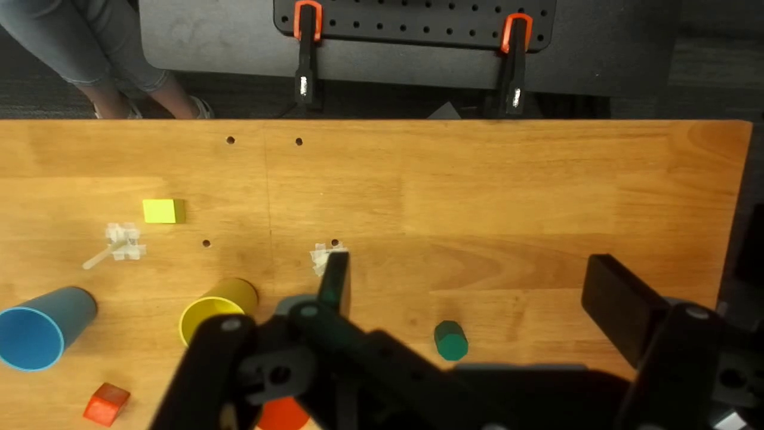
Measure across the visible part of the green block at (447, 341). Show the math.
True span: about 3.9 cm
Opposite edges: (435, 345), (465, 336)
Apparent span = sqrt((465 - 435)^2 + (345 - 336)^2) = 31 px
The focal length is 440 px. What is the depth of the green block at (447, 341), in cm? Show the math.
Distance = focal length * true span / apparent span = 440 * 3.9 / 31 = 55.4 cm
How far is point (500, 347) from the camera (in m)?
0.598
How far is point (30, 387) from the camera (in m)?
0.582
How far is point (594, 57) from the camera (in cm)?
49.5
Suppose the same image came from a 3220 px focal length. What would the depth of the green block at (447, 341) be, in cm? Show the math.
Distance = focal length * true span / apparent span = 3220 * 3.9 / 31 = 405.1 cm
